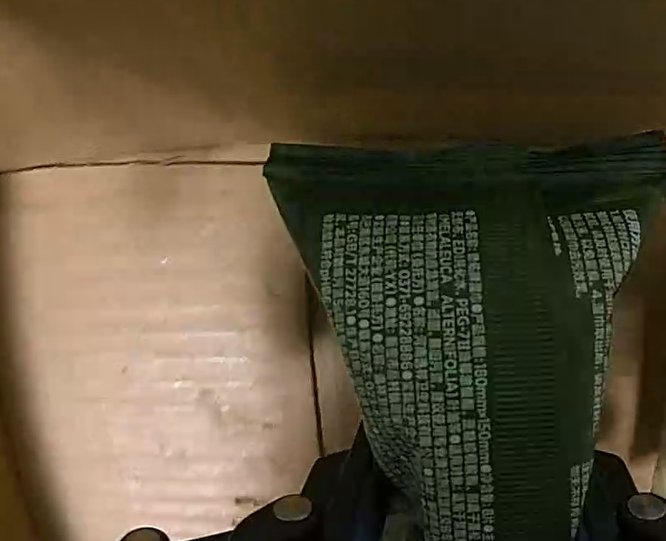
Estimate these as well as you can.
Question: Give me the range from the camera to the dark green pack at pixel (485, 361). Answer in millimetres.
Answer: 78

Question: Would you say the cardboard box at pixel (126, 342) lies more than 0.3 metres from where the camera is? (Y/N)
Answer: N

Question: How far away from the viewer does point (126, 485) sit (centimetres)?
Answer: 15.5

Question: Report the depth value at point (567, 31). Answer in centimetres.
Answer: 6.1

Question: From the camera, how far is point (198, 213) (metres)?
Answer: 0.147

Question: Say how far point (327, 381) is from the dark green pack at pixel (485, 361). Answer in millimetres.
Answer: 80

